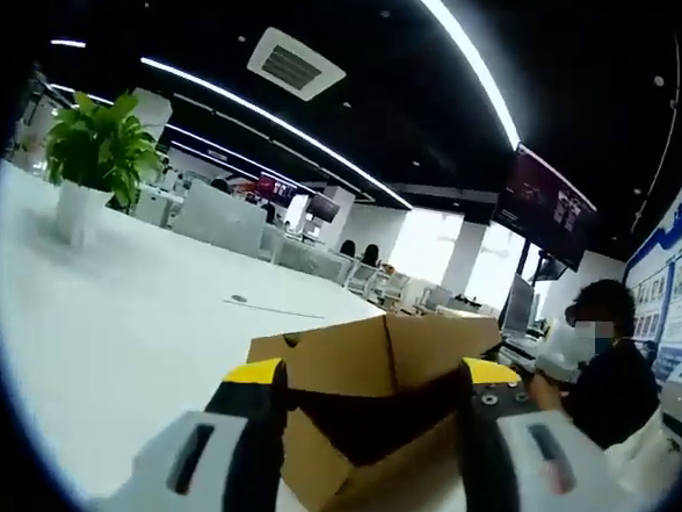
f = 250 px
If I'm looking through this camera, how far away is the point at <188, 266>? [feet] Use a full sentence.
The photo places the point at <188, 266> at a depth of 1.9 ft.

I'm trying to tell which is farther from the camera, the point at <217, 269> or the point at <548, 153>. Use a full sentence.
Between the point at <217, 269> and the point at <548, 153>, the more distant from the lens is the point at <548, 153>.

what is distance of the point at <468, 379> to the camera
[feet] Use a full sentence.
The point at <468, 379> has a depth from the camera of 0.3 ft.

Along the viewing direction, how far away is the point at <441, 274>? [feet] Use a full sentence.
The distance from the camera to the point at <441, 274> comes out to 15.9 ft.

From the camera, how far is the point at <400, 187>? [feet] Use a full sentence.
From the viewpoint of this photo, the point at <400, 187> is 16.7 ft away.

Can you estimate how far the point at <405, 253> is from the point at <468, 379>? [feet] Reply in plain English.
Straight-line distance, the point at <468, 379> to the point at <405, 253>: 18.5 ft.

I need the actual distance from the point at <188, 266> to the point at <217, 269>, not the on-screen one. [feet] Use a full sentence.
The 3D distance between the point at <188, 266> and the point at <217, 269> comes to 0.4 ft.

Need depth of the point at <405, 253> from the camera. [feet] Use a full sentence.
The point at <405, 253> sits 18.2 ft from the camera.

